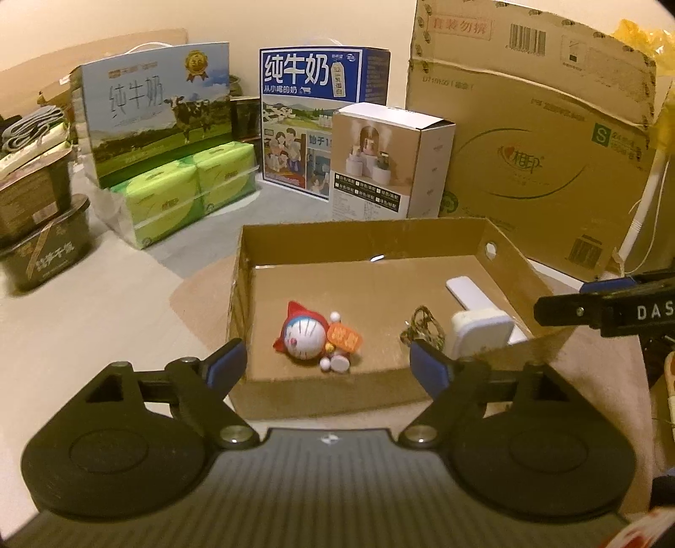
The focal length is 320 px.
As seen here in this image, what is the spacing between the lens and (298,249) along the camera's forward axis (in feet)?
1.26

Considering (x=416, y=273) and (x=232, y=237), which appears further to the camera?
(x=232, y=237)

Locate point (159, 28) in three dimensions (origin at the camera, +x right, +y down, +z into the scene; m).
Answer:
(-0.913, -1.279, 1.135)

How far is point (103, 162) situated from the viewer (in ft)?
1.17

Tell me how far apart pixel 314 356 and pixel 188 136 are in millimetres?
421

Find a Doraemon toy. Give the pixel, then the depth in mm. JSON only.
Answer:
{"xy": [312, 337], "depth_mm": 260}

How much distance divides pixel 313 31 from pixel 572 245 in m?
1.17

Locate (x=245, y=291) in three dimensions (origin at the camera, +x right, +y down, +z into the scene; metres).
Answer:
(-0.086, 0.025, 0.316)

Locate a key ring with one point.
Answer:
(424, 325)

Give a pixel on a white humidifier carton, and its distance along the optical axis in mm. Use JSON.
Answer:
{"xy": [384, 165], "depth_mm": 373}

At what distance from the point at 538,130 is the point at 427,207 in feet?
0.68

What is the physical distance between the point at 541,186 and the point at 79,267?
0.71 meters

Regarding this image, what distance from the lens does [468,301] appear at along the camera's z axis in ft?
1.13

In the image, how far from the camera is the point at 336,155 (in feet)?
1.36

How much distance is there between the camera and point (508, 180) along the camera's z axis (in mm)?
404

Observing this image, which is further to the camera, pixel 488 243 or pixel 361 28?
pixel 361 28

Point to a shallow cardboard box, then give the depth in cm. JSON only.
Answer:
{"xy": [363, 240], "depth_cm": 38.9}

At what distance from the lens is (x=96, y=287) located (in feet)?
1.12

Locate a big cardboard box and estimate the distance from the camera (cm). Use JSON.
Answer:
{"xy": [540, 139], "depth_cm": 34.3}

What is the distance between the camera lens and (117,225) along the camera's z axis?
421mm

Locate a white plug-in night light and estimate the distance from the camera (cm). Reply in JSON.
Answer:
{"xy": [481, 331], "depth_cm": 24.3}

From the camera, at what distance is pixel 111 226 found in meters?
0.45

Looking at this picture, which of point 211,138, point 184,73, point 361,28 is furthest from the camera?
point 361,28
